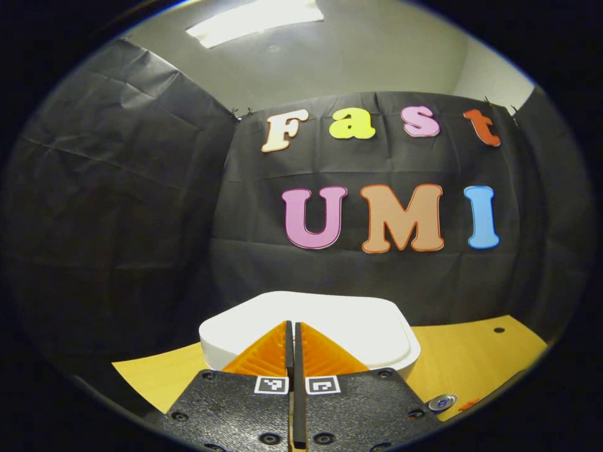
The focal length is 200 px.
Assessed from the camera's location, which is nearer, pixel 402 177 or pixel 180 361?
pixel 180 361

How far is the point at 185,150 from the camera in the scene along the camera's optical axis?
2.401 ft

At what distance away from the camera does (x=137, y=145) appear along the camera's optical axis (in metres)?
0.47

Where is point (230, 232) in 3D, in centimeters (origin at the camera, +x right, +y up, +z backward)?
(-37.2, -3.9, -99.9)

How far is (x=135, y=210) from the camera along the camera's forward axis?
1.711ft

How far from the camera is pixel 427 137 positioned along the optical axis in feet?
2.23

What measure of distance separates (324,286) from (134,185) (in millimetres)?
869

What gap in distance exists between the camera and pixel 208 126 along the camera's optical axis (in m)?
0.85

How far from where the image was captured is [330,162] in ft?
2.79

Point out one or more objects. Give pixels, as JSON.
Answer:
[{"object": "worktop", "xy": [458, 358]}, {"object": "crumpled paper", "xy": [469, 403]}, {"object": "white bin lid", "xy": [345, 323]}, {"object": "pop can", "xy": [441, 402]}]

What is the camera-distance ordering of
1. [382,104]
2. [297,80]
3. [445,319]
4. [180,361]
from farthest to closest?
[297,80] → [382,104] → [445,319] → [180,361]

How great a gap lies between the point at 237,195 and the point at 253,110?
2.405 ft

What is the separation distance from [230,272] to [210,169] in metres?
0.63

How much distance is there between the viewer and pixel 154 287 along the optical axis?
60.3 cm

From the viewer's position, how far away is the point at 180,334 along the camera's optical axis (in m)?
0.69

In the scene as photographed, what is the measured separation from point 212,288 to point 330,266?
0.70 metres

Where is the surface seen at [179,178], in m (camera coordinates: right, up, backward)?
(-0.530, 0.239, -0.731)

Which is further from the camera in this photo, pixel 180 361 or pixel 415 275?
pixel 415 275
